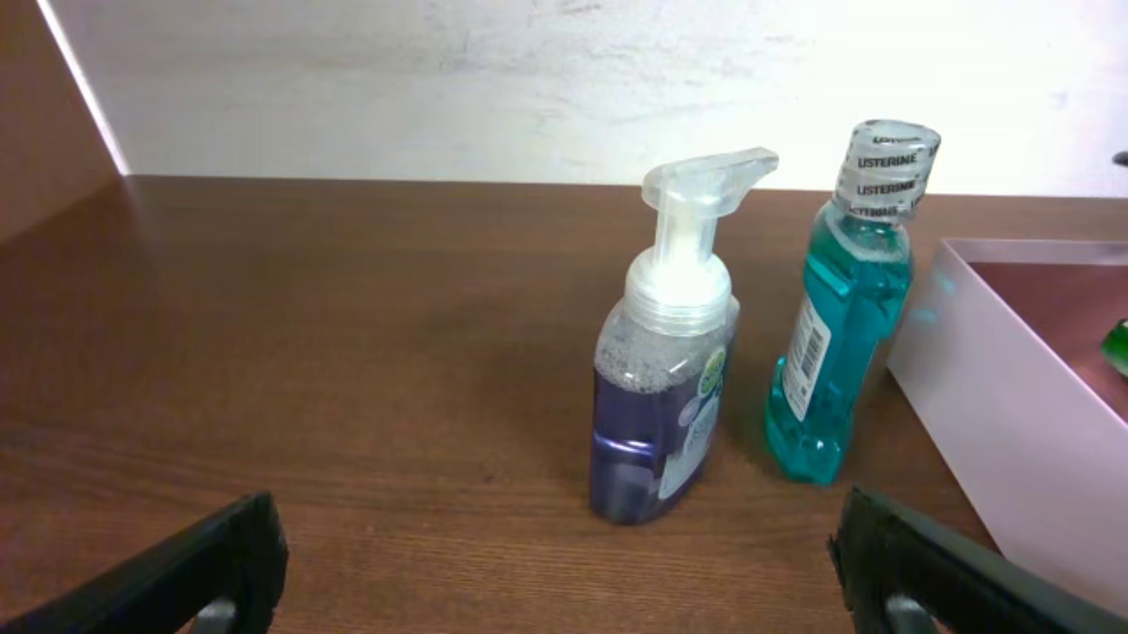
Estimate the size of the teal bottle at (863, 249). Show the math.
Actual span ≈ 17.2 cm
Endpoints: (802, 479), (897, 122)
Apparent span = √((897 − 802)² + (479 − 122)²) = 369 px
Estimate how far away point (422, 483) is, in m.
0.295
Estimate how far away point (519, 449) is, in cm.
31.2
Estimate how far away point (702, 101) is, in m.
0.563
